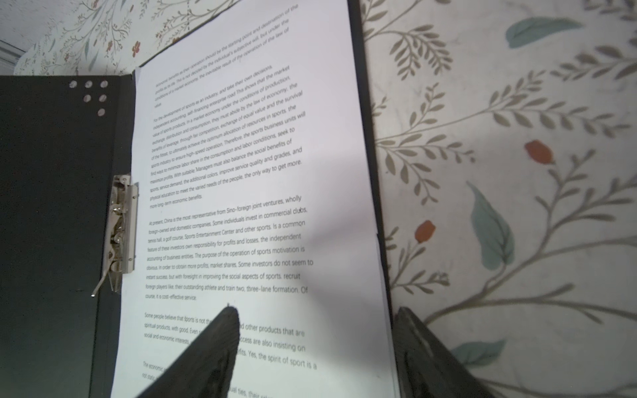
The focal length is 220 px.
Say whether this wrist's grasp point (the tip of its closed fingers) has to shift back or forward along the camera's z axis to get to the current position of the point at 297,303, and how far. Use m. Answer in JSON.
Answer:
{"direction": "forward", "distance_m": 0.021}

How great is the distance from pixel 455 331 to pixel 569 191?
63 mm

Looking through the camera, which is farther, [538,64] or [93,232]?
[93,232]

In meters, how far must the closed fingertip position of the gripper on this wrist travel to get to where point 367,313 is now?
0.03

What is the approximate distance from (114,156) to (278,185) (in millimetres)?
186

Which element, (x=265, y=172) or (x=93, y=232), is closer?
(x=265, y=172)

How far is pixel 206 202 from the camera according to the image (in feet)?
0.50

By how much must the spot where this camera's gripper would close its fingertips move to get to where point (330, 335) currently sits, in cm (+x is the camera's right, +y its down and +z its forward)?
(0.7, 1.3, 1.2)

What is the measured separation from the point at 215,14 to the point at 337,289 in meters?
0.22

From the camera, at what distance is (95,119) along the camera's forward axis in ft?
0.70

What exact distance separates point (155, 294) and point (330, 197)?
14.8 cm

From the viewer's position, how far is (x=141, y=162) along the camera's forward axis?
0.19m

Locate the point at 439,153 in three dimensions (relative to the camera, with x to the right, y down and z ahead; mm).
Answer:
(54, -17, 99)

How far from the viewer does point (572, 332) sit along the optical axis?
0.243ft

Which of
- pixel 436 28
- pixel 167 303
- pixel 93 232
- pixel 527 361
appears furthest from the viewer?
pixel 93 232

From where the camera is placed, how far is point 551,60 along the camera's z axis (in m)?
0.09

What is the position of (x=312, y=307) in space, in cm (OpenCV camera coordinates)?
(-0.2, 5.3, 11.1)

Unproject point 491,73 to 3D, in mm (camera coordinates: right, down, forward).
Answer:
(74, -48, 95)

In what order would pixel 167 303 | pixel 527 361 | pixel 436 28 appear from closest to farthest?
pixel 527 361 → pixel 436 28 → pixel 167 303

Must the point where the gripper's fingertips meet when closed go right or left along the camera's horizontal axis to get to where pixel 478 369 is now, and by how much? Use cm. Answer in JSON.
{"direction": "right", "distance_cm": 6.1}

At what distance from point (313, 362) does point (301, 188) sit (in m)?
0.08

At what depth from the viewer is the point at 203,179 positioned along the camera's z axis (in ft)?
0.51

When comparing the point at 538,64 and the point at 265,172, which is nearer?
the point at 538,64

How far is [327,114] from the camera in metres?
0.12

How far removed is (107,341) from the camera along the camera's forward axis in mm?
177

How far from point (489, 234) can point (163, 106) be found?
0.24 m

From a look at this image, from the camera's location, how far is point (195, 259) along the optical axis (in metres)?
0.15
